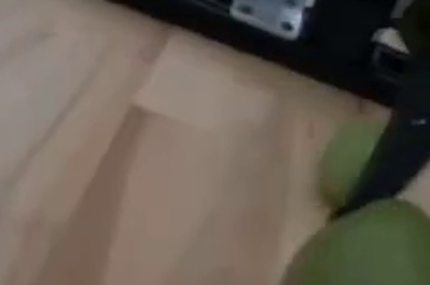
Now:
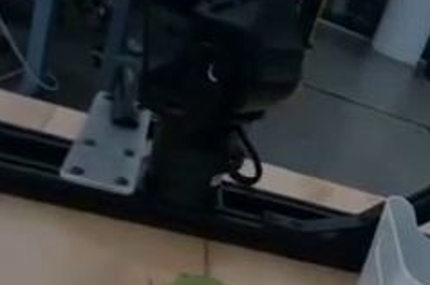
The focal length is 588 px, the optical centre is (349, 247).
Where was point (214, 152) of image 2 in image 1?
[380, 5]
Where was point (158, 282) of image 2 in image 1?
[318, 129]
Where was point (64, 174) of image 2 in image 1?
[234, 12]
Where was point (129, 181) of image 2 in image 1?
[293, 27]
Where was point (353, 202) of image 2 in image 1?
out of view
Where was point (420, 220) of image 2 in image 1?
out of view
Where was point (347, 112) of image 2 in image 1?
out of view
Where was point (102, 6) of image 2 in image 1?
out of view
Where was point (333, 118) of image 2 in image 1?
out of view
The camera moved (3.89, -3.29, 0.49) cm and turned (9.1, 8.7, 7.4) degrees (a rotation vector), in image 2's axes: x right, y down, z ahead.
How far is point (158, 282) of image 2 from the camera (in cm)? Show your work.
In image 1: (318, 129)
Lens distortion: small
Without the rotation = (318, 129) rotated by (-9.1, -8.7, -7.4) degrees = (219, 233)
Disparity in x = 219 - 158 = 61 px
Pixels from centre = 219 - 349 = -130 px
Depth = (focal length · move right - pixels from centre · move ahead) / disparity = (588 · 3.89 - (-130) · 0.49) / 61 = (2287.32 - (-63.7)) / 61 = 2351.02 / 61 = 38.5 cm
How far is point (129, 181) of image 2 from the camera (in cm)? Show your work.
In image 1: (293, 27)
Lens distortion: small
Without the rotation = (293, 27) rotated by (-9.1, -8.7, -7.4) degrees = (184, 138)
Disparity in x = 184 - 129 = 55 px
Pixels from centre = 184 - 349 = -165 px
Depth = (focal length · move right - pixels from centre · move ahead) / disparity = (588 · 3.89 - (-165) · 0.49) / 55 = (2287.32 - (-80.85)) / 55 = 2368.17 / 55 = 43.1 cm
